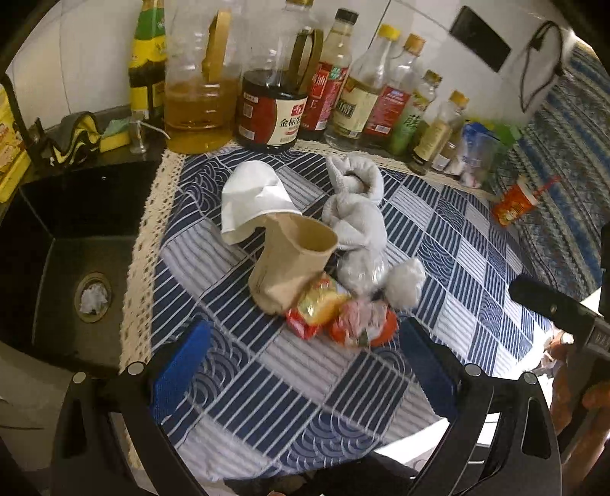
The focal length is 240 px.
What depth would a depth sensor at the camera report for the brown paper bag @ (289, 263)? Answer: 17.0 cm.
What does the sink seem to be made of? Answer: It seems to be made of a dark, stone-like composite.
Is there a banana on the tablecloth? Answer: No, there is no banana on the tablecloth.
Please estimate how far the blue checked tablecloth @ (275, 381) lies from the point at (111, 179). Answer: 39.3 cm.
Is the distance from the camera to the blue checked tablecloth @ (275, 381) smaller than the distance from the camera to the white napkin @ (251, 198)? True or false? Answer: True.
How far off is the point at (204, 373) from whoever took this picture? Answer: 17.4 cm.
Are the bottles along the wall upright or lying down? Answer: They are standing upright.
